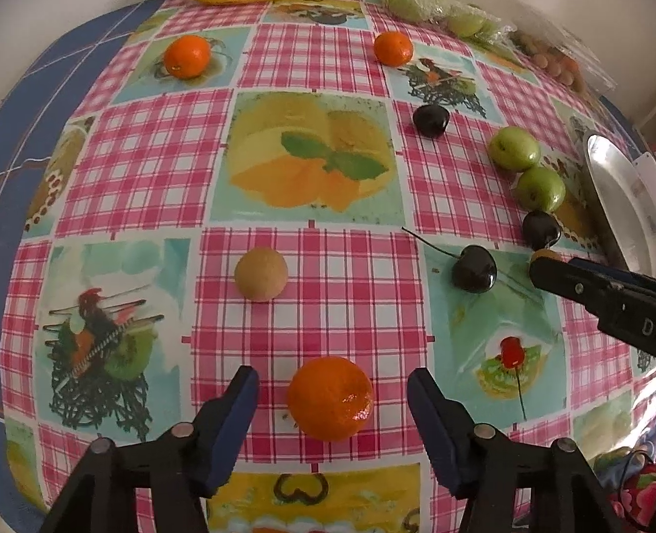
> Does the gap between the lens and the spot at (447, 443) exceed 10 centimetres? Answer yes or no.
No
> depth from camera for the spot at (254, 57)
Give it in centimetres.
About 21.7 centimetres.
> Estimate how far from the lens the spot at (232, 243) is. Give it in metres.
Around 0.157 metres.
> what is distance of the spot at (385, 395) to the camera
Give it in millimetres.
It's about 140 millimetres away.
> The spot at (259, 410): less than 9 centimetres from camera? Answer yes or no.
No
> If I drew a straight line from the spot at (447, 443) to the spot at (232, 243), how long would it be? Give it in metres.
Close to 0.138 metres.
